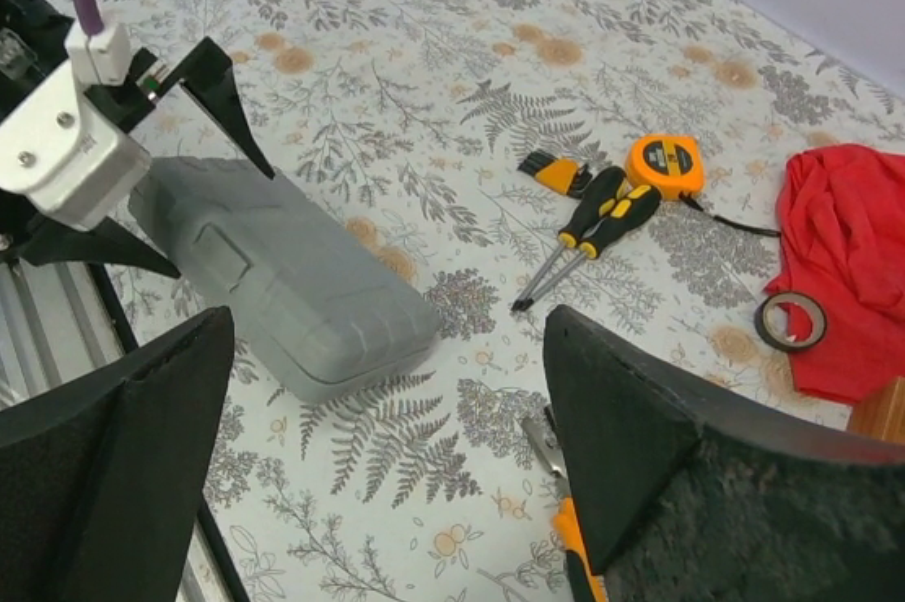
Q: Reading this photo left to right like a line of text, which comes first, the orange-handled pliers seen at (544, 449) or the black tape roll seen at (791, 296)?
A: the orange-handled pliers
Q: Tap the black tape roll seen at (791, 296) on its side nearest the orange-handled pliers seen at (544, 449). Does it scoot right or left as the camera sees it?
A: right
